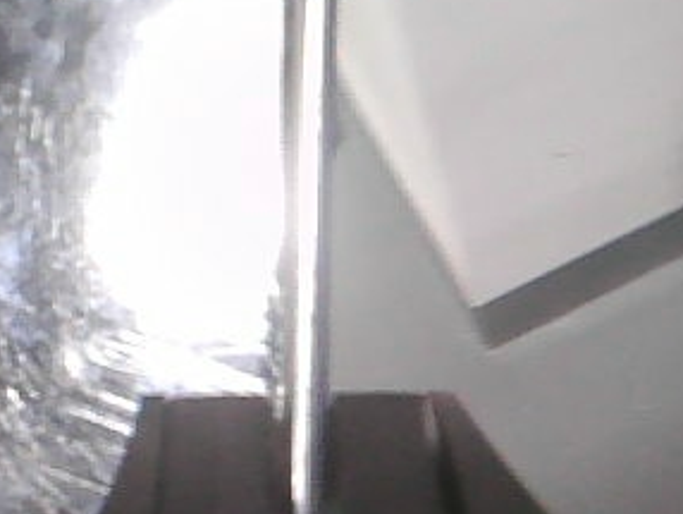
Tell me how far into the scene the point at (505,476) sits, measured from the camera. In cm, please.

approx. 9.5 cm

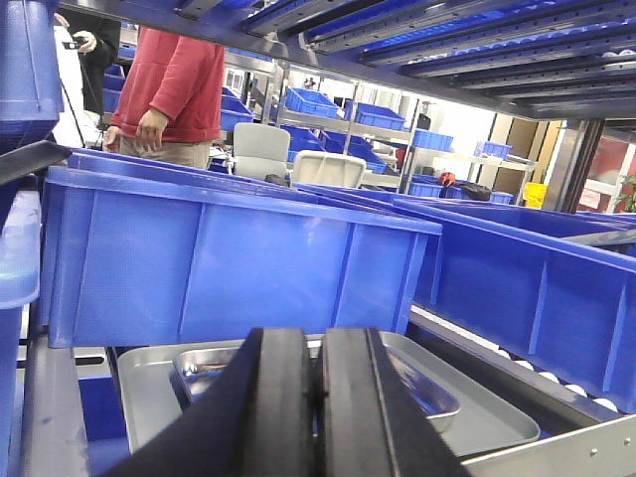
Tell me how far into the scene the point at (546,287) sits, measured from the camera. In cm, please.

approx. 65.3 cm

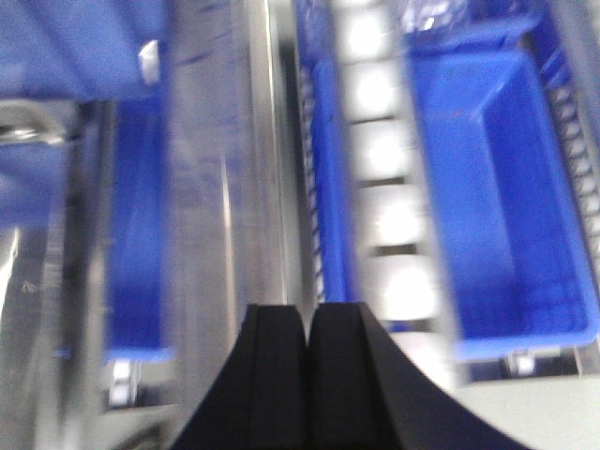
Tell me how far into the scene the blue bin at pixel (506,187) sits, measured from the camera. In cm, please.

approx. 75.4 cm

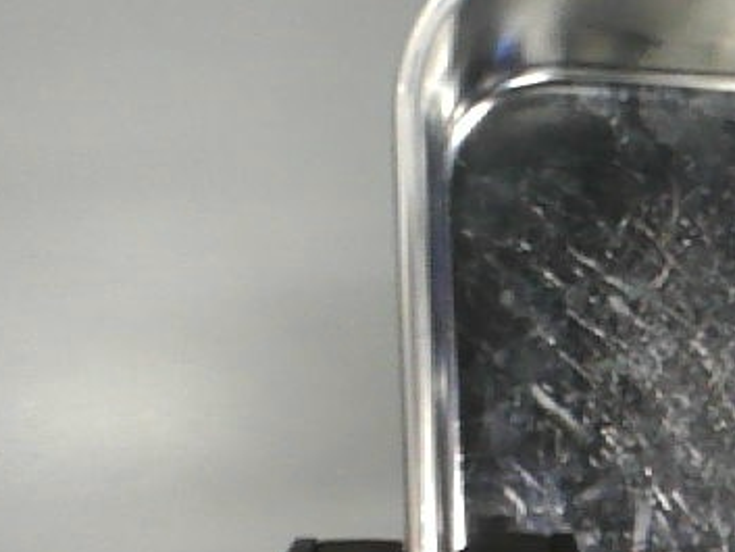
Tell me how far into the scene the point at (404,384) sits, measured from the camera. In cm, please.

approx. 14.1 cm

